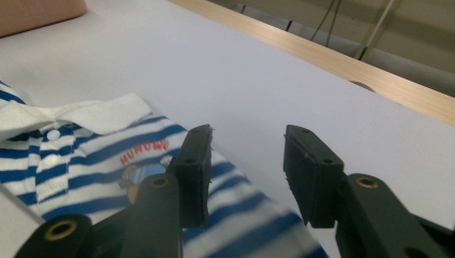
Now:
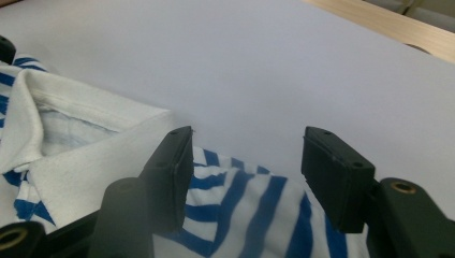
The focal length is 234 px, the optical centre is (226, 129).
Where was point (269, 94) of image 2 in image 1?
[235, 123]
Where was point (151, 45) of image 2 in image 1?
[131, 80]
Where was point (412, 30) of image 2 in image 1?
[359, 70]
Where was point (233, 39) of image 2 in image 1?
[205, 75]
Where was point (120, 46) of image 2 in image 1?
[101, 80]
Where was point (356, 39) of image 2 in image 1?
[311, 76]
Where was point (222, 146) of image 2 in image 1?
hidden
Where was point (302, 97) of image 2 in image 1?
[264, 126]
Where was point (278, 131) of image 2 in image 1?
[242, 156]
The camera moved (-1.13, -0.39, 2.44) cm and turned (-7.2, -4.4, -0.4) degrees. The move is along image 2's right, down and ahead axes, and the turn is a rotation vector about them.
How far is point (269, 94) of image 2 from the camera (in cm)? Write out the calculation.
In image 1: (235, 123)
Lens distortion: small
With the camera's turn undone = (235, 123) rotated by (7.2, 4.4, 0.4) degrees = (253, 93)
Disparity in x = 253 - 269 = -16 px
Pixels from centre = 253 - 226 = 27 px
Depth = (focal length · move right - pixels from centre · move ahead) / disparity = (234 · (-1.13) - 27 · 2.44) / (-16) = (-264.42 - 65.88) / (-16) = -330.3 / (-16) = 20.6 cm
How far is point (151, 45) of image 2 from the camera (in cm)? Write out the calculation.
In image 1: (131, 80)
Lens distortion: small
With the camera's turn undone = (131, 80) rotated by (7.2, 4.4, 0.4) degrees = (149, 50)
Disparity in y = 50 - 45 = 5 px, too small to triangulate
Depth ≈ 25.2 cm
